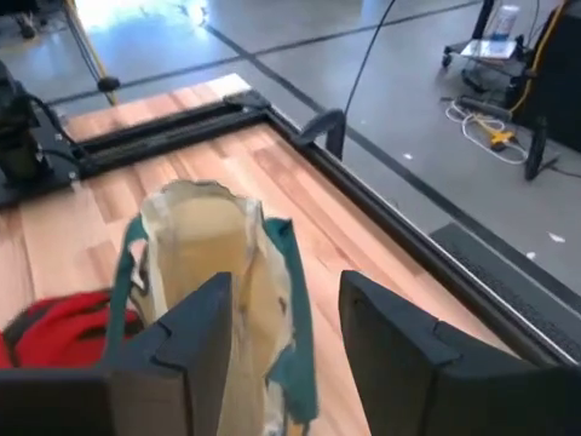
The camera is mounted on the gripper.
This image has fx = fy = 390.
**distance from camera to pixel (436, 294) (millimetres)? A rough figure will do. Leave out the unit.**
430

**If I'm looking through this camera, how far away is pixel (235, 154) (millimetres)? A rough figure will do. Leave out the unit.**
587

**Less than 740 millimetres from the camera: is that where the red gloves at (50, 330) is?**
yes

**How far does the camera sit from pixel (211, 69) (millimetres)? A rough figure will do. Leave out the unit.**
2701

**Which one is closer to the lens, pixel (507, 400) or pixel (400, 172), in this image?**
pixel (507, 400)

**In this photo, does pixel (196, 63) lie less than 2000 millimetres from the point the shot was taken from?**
no

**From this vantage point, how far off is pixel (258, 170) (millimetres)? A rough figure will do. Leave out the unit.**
563

